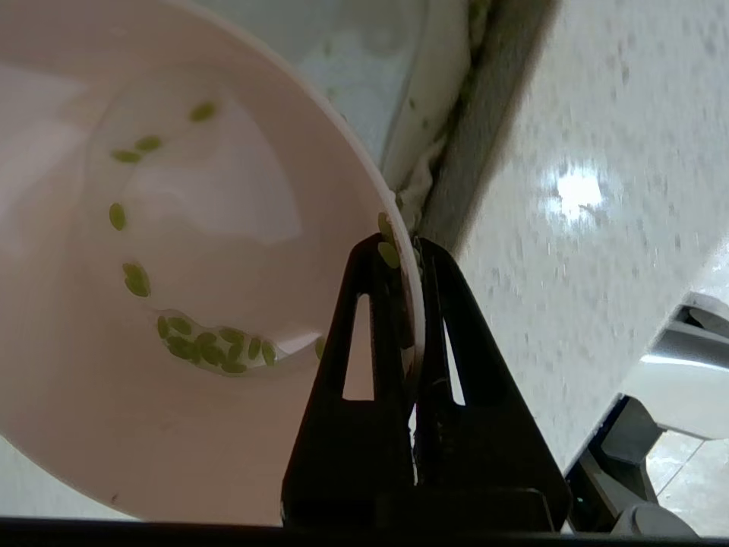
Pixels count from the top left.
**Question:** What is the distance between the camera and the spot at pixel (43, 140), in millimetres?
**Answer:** 160 millimetres

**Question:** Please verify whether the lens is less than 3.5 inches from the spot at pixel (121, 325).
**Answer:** no

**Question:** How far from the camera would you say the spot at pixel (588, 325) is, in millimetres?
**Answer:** 236 millimetres

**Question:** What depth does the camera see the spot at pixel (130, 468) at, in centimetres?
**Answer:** 17.4 centimetres

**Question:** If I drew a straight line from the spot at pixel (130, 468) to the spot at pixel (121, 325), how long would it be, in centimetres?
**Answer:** 5.5 centimetres

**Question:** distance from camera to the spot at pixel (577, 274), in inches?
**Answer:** 9.0 inches

